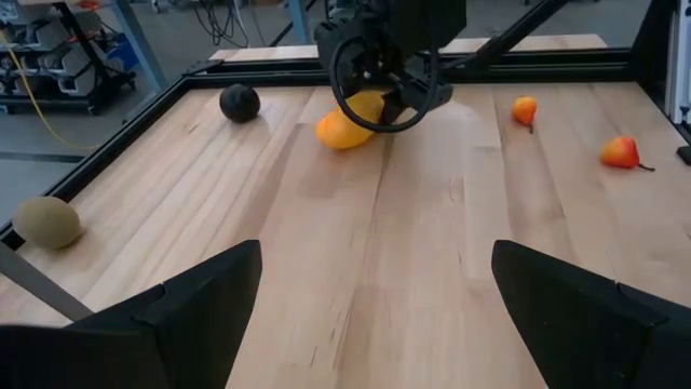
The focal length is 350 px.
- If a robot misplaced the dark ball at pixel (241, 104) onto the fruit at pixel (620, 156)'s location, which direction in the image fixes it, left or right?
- left
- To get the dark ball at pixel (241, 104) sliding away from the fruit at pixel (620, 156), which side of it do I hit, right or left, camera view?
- right
